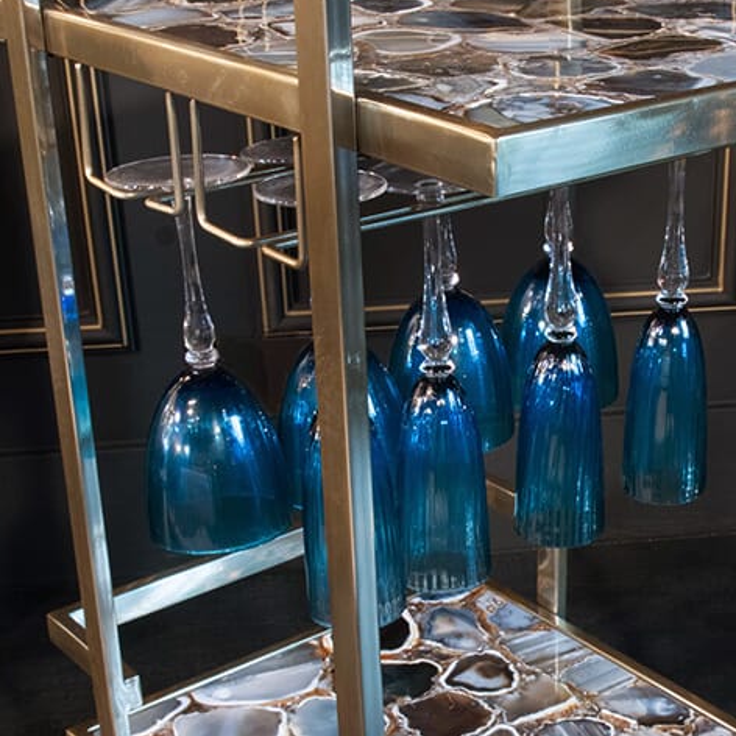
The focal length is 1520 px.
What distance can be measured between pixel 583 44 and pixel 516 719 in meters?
0.72

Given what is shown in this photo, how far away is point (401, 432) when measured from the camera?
1054 mm

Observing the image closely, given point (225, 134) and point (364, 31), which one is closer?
point (364, 31)

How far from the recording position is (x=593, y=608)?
2.00 metres

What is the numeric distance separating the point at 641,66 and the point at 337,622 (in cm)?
39

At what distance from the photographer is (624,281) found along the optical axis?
206 cm

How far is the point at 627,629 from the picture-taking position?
1952 millimetres

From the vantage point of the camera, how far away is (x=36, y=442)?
208 cm

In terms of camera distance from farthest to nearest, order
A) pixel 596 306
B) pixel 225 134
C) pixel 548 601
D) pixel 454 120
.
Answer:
pixel 225 134
pixel 548 601
pixel 596 306
pixel 454 120

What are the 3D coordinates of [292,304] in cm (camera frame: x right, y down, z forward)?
(-10, -8, 201)

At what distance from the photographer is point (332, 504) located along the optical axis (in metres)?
0.92

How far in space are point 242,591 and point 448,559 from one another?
3.46 ft

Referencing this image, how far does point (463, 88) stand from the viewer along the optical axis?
33.5 inches

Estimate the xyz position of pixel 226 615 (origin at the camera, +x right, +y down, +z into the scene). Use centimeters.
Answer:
(-19, 33, 204)

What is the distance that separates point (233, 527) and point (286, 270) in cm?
91

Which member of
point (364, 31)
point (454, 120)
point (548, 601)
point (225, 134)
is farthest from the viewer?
point (225, 134)

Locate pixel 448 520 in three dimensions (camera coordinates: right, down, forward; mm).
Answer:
(57, 108, 1073)

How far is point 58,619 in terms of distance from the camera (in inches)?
55.2

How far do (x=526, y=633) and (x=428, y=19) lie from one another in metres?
0.74

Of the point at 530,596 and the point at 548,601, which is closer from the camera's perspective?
the point at 548,601

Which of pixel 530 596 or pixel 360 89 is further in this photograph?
pixel 530 596

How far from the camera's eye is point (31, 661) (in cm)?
196

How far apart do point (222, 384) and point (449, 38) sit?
12.0 inches
